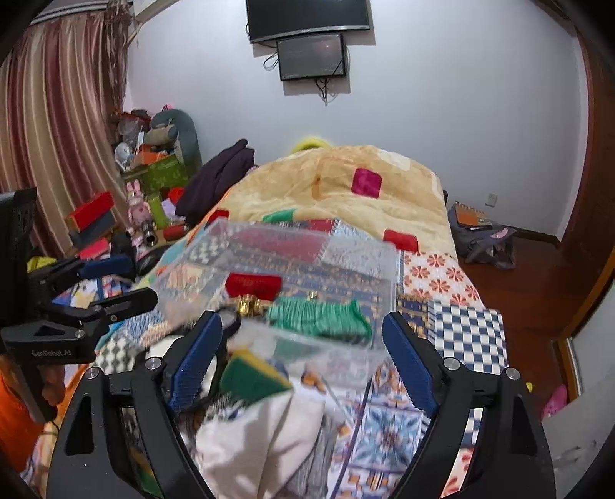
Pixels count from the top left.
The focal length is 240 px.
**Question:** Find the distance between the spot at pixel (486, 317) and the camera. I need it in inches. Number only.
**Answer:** 10.2

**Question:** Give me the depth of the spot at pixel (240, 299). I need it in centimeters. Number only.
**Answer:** 28.5

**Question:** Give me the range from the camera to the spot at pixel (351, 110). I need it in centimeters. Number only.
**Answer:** 123.6

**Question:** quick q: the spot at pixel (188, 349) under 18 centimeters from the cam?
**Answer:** yes

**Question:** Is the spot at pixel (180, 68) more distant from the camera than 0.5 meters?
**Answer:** yes

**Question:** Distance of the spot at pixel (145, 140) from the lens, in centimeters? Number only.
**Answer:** 141.8

